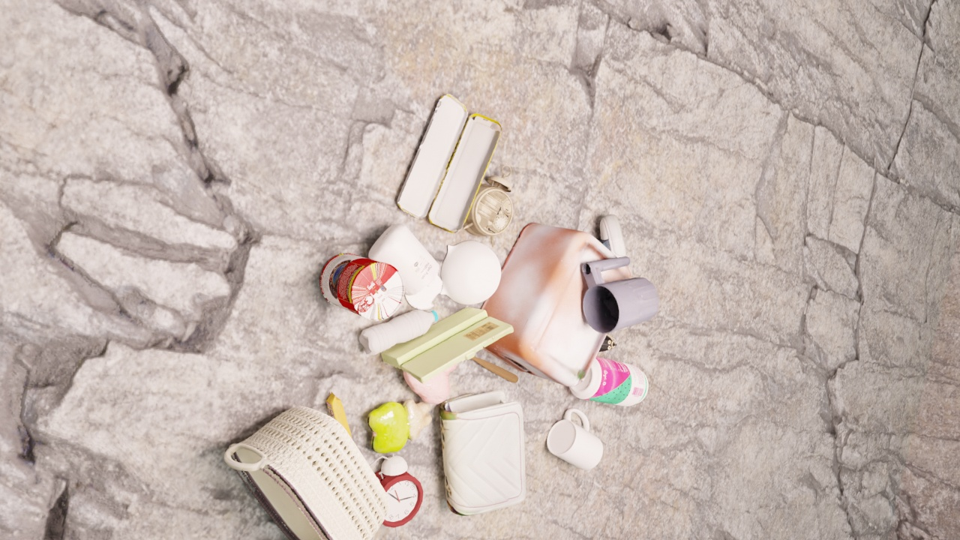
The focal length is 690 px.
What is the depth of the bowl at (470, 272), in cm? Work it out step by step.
Edges: (470, 240), (470, 305)
Real size ~ 11.4 cm
Size in pixels = 305 - 240 = 65 px
Distance = focal length * real size / size in pixels = 690 * 11.4 / 65 = 121.0 cm
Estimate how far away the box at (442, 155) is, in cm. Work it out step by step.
Edges: (461, 103), (414, 217)
Real size ~ 20.6 cm
Size in pixels = sqrt((461 - 414)**2 + (217 - 103)**2) = 123 px
Distance = focal length * real size / size in pixels = 690 * 20.6 / 123 = 115.6 cm
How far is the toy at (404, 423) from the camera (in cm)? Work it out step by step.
Edges: (367, 420), (431, 420)
Real size ~ 10.8 cm
Size in pixels = 431 - 367 = 64 px
Distance = focal length * real size / size in pixels = 690 * 10.8 / 64 = 116.4 cm
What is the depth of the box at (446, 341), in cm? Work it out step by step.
Edges: (381, 355), (512, 327)
Real size ~ 22.1 cm
Size in pixels = sqrt((512 - 381)**2 + (355 - 327)**2) = 134 px
Distance = focal length * real size / size in pixels = 690 * 22.1 / 134 = 113.8 cm
